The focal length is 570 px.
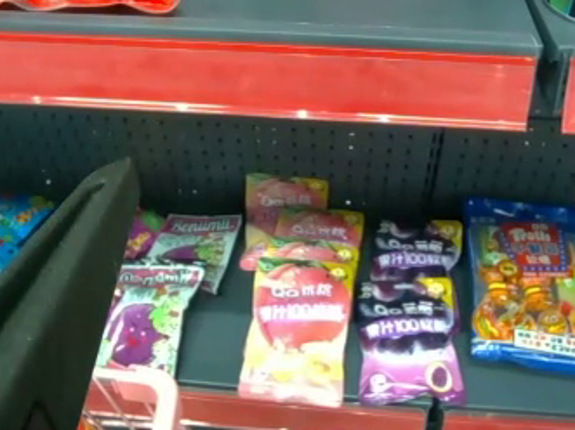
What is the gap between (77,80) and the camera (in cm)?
33.3

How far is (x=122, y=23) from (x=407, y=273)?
0.470 m

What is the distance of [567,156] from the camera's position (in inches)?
27.11

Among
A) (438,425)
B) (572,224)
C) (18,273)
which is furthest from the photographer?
(572,224)

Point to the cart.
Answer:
(139, 423)

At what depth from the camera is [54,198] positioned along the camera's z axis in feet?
2.738

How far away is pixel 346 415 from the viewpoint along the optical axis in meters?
0.590

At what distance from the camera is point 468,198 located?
742mm

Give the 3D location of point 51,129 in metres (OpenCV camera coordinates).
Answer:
(-0.309, -0.113, 0.756)

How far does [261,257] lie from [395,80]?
1.391 ft

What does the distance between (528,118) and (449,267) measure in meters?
0.397

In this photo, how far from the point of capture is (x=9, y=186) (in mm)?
835

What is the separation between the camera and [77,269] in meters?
0.099

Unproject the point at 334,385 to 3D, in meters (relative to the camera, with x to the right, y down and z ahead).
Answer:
(0.050, 0.181, 0.597)

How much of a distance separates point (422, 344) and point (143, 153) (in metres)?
0.436

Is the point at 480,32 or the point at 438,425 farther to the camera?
the point at 438,425

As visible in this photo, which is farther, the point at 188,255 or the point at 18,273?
the point at 188,255

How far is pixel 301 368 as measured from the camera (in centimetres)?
60.7
